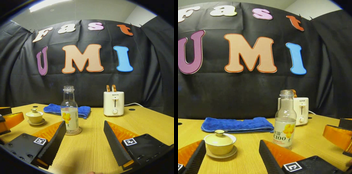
Between the white toaster at (301, 109) and the folded blue towel at (237, 124), the object deeper in the scene is the white toaster.
Looking through the camera, the teacup at (220, 144) is about 0.186m away.
Measured from the camera, point (205, 23) is 0.564m away.
In this photo, of point (198, 58) and point (198, 165), the more distant one is point (198, 58).
As far as I can tell, point (303, 121) is 0.489m from the camera.
As far as I can tell, point (237, 28) is 0.635m from the camera.
From where the picture was taken, point (218, 109) is about 0.573m away.
